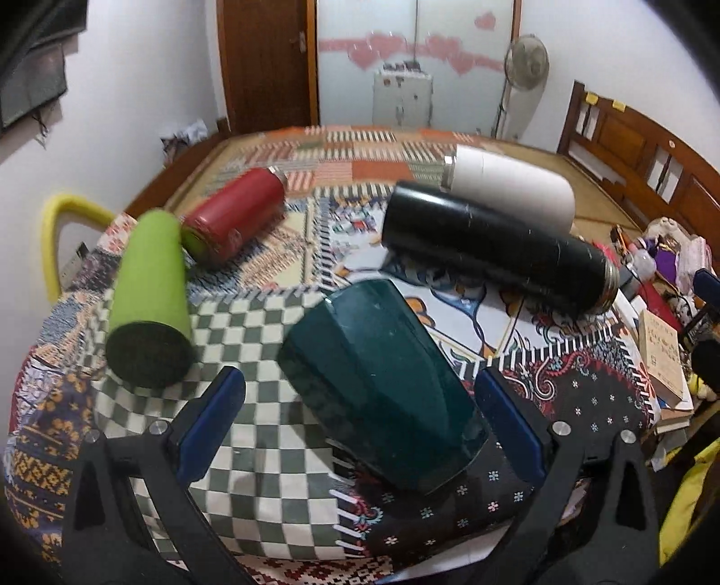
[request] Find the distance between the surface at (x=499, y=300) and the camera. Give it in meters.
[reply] 0.207
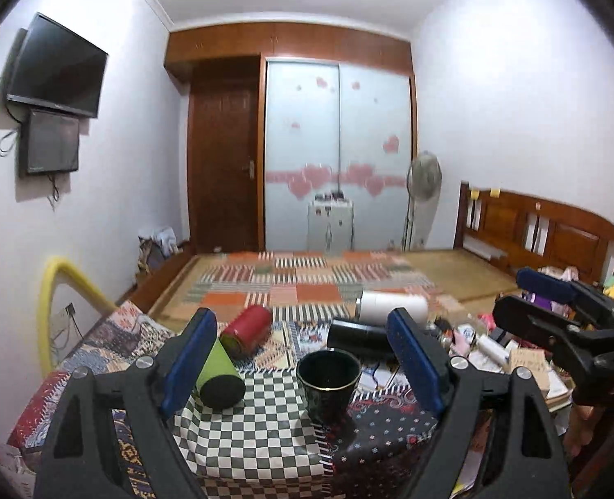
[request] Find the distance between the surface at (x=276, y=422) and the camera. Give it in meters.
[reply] 0.269
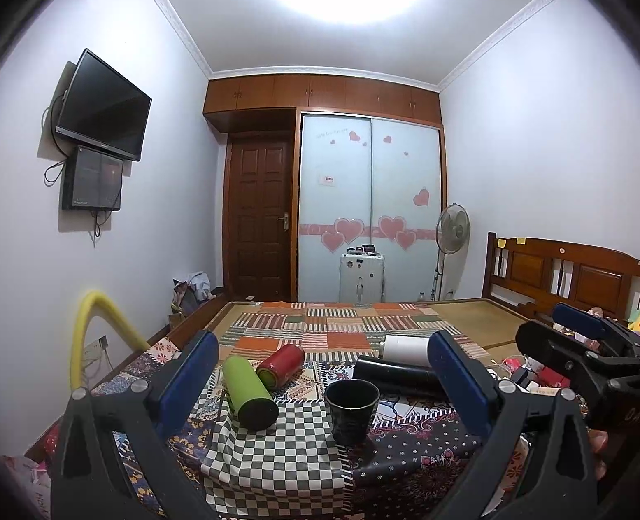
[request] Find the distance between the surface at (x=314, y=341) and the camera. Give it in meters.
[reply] 1.068
